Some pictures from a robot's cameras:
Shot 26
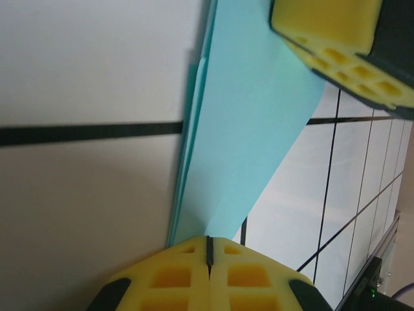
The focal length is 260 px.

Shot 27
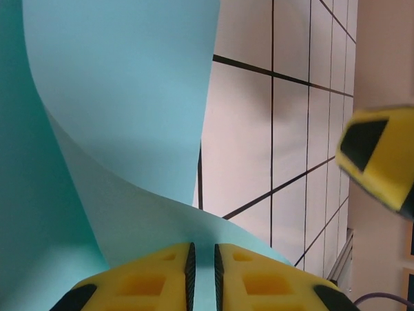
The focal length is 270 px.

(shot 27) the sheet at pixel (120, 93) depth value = 0.109 metres.
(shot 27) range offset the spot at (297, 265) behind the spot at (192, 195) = 0.165 metres.
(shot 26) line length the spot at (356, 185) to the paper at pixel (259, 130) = 0.181 metres.
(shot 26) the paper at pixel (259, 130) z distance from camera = 0.111 metres.
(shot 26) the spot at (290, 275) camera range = 0.066 metres.
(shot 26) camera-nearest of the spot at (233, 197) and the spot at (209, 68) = The spot at (209, 68).
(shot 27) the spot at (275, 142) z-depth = 0.240 metres.
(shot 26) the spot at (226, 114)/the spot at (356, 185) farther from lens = The spot at (356, 185).
